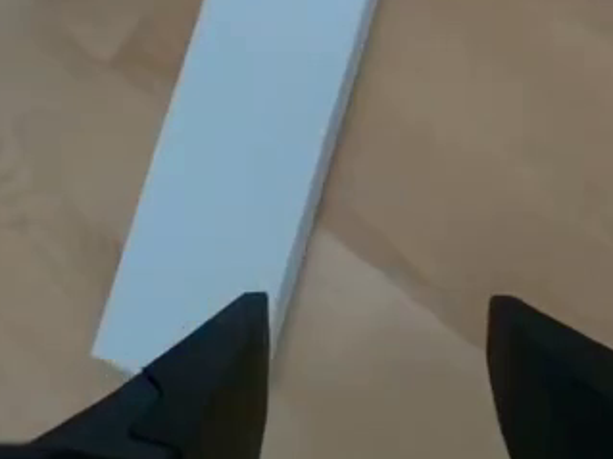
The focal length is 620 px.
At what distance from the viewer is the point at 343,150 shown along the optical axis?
0.621ft

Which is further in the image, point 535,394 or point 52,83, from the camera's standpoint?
point 52,83

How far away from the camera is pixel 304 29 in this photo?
190mm

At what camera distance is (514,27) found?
0.180 m

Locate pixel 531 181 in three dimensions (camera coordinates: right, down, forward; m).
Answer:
(0.062, -0.013, 0.172)

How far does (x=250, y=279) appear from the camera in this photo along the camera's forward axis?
0.184m

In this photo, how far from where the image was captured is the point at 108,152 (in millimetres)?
202

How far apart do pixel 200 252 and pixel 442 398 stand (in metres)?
0.081

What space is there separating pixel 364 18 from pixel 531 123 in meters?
0.058

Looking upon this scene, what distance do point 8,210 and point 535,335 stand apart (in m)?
0.180

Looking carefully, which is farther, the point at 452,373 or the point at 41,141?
the point at 41,141

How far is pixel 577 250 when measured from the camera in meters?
0.165

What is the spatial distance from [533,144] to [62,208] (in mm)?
146

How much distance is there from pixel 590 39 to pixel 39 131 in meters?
0.174

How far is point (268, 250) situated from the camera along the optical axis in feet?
0.604

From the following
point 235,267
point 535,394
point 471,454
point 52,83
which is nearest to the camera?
point 535,394

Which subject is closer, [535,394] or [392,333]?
[535,394]

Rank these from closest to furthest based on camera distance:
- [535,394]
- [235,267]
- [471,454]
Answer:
[535,394] < [471,454] < [235,267]

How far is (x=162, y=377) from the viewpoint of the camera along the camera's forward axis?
0.243 feet

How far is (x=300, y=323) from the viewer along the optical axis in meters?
0.184

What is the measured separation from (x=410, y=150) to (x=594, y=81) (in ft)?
0.176

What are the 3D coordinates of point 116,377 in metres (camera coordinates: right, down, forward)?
(-0.057, 0.044, 0.188)

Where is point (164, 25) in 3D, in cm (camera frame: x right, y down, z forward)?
(-4.7, -6.8, 20.6)
